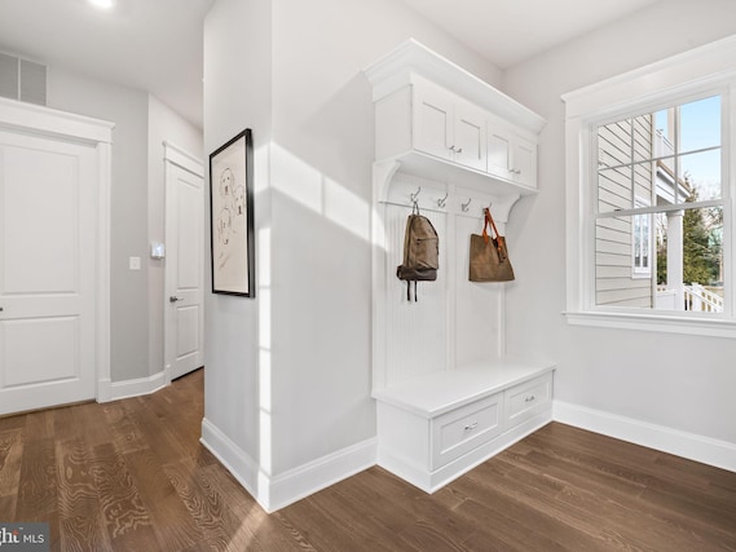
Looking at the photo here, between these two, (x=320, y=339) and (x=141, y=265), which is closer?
(x=320, y=339)

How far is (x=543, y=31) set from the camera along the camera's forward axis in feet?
9.25

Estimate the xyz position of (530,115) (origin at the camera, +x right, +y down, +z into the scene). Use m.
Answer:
(1.18, -1.16, 2.87)

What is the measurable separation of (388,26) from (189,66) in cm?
184

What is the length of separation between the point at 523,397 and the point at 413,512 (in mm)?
1223

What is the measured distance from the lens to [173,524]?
1.77 m

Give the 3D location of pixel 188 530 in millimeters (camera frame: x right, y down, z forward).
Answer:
(-770, 1093, 1728)

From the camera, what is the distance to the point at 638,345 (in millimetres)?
2607

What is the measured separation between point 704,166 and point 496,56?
166 cm

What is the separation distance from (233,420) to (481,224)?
218cm

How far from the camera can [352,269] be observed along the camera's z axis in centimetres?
222

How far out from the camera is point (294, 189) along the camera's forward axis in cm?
200

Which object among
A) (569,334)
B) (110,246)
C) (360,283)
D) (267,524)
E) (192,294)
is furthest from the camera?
(192,294)

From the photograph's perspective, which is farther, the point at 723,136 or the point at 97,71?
the point at 97,71

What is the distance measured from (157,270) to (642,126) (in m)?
4.23

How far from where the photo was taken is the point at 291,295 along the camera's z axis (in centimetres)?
199

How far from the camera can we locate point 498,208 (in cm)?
315

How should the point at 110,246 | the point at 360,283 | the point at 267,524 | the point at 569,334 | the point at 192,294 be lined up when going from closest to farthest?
the point at 267,524, the point at 360,283, the point at 569,334, the point at 110,246, the point at 192,294

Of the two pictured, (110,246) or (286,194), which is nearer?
(286,194)

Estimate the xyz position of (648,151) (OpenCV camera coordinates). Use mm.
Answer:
(1898, -839, 2679)

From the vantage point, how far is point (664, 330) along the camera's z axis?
8.13 feet

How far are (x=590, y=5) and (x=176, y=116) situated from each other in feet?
12.6

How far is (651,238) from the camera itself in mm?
2679
